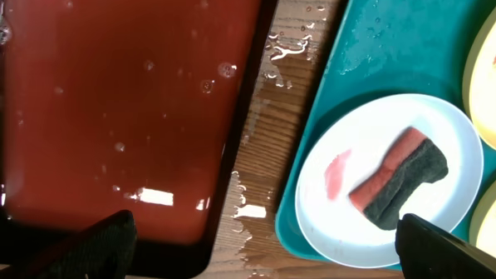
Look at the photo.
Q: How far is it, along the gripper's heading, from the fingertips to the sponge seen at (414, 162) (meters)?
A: 0.132 meters
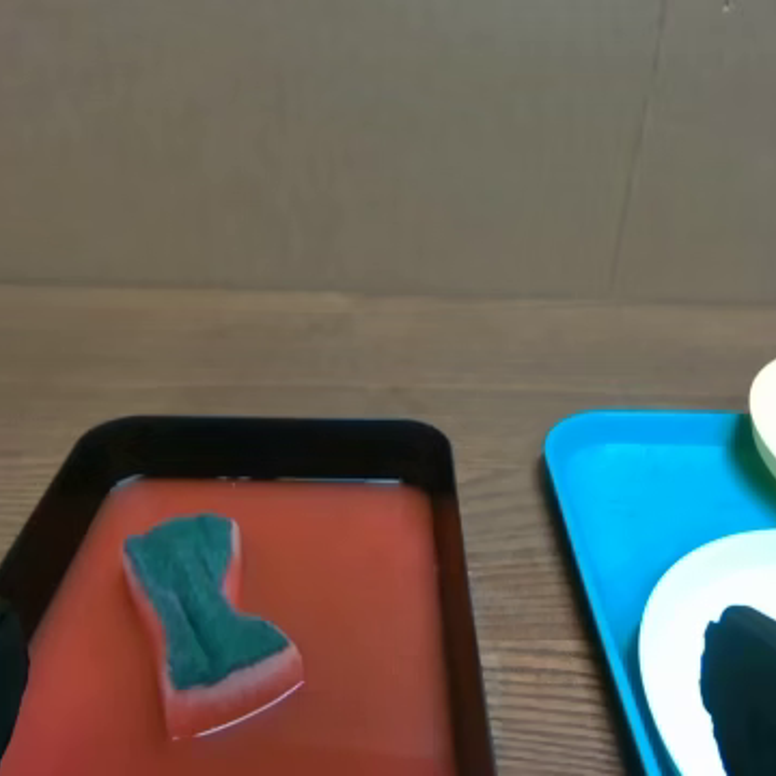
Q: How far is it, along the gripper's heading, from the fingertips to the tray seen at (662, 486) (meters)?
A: 0.246 meters
